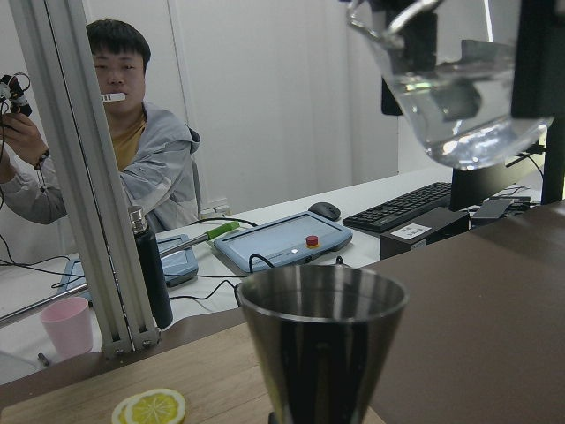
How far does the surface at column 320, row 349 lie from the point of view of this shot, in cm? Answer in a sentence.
Seen from the camera, the surface at column 320, row 349 lies at a depth of 16 centimetres.

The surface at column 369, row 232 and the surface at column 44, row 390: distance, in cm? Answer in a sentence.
The distance from the surface at column 369, row 232 to the surface at column 44, row 390 is 79 centimetres.

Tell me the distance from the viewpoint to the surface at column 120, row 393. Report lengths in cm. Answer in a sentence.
The camera is separated from the surface at column 120, row 393 by 44 centimetres.

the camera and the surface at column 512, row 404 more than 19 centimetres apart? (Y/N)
Y

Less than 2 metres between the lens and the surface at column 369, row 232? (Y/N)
Y

